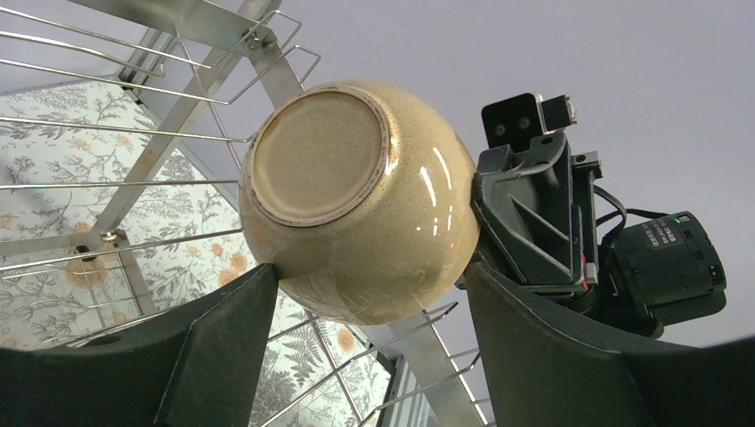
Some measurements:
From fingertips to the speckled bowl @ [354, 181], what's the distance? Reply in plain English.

I'd put it at 0.034 metres.

